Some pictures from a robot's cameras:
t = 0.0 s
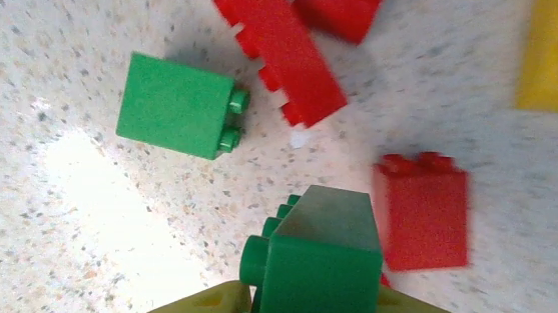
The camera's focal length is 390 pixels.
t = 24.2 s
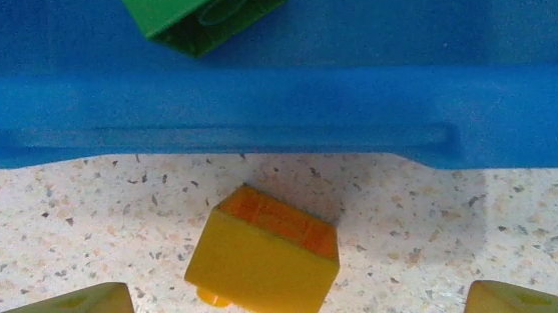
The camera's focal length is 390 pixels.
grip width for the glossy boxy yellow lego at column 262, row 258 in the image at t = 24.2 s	1.2 inches.
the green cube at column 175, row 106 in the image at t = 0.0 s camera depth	5.7 inches.
